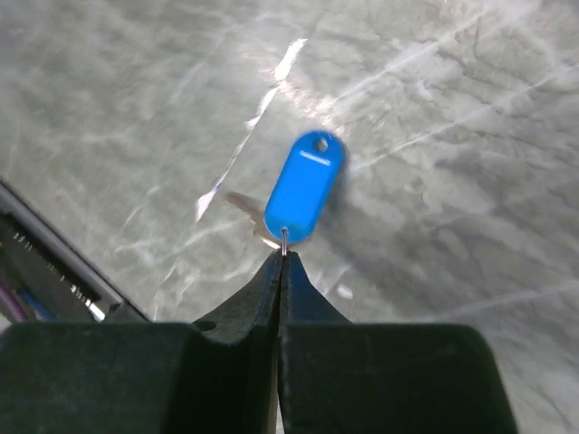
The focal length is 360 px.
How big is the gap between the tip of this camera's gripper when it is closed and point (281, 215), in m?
0.019

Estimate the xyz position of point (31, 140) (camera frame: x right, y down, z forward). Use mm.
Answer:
(-176, -50, 233)

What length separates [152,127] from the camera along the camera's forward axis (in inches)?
7.37

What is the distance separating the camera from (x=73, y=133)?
214mm

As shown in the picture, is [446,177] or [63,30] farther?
[63,30]

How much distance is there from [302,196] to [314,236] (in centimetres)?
3.3

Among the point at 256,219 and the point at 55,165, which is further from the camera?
the point at 55,165

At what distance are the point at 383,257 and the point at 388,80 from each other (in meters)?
0.075

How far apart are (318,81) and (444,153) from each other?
57 millimetres

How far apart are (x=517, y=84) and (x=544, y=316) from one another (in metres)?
0.092

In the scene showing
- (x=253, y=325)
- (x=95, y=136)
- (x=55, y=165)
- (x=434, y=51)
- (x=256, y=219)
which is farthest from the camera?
(x=55, y=165)

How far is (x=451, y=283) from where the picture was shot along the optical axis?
0.152m

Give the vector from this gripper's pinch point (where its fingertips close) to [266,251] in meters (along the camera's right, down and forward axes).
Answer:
(-0.010, 0.001, 0.038)

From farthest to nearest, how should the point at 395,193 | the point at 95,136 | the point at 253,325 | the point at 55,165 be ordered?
the point at 55,165 → the point at 95,136 → the point at 395,193 → the point at 253,325

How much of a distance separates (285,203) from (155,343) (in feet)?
0.374

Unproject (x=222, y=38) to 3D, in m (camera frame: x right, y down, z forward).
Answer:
(-0.032, -0.077, 0.153)

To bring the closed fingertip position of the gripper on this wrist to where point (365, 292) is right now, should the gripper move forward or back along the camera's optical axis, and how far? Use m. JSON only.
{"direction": "forward", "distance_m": 0.023}

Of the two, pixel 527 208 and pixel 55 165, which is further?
pixel 55 165

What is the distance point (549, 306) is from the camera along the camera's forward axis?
0.140m

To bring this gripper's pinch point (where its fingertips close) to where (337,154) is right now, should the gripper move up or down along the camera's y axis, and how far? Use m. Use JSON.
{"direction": "up", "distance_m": 0.043}

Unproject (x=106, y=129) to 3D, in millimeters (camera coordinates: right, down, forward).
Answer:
(-108, -49, 201)

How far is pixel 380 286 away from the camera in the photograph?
0.549ft

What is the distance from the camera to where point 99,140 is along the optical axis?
0.680 ft

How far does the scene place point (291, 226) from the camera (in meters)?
0.147

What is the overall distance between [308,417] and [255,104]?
0.482 feet

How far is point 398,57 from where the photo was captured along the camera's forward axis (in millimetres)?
129

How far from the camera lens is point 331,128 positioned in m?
0.149
